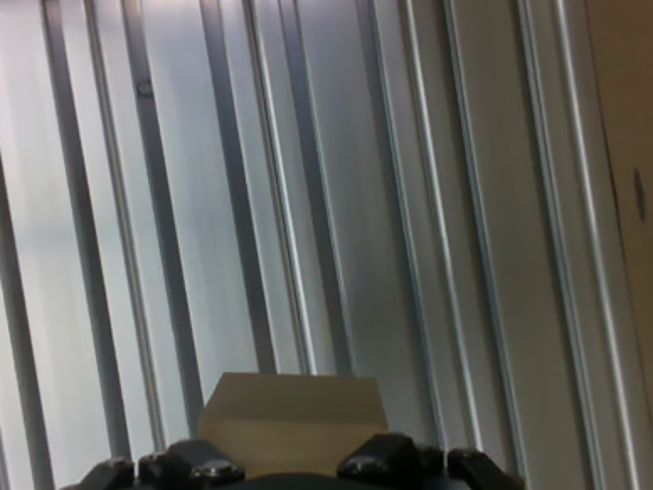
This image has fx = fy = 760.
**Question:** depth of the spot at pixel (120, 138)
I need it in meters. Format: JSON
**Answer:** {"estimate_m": 0.383}

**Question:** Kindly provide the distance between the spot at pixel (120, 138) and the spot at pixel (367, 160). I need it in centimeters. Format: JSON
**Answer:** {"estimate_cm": 12.7}

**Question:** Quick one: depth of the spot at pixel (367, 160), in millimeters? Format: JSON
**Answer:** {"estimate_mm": 395}

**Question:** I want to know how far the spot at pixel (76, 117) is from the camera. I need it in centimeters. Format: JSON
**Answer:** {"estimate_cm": 38.1}

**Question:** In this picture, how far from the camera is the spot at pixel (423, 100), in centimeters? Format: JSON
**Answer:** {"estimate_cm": 39.8}

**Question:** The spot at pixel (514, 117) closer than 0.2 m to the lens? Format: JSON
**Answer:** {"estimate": false}

